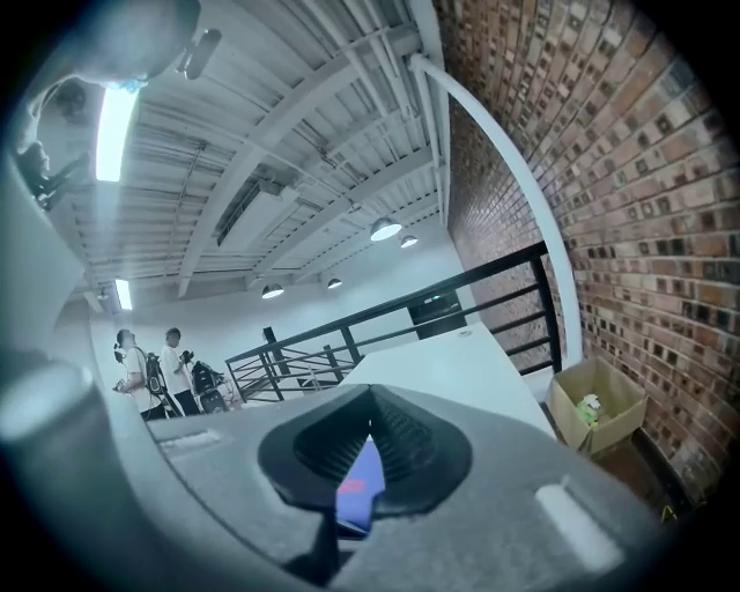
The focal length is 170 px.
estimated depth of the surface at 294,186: 1.88 m
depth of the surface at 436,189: 3.85 m
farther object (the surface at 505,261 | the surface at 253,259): the surface at 253,259
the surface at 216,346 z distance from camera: 3.23 m
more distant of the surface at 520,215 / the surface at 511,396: the surface at 520,215
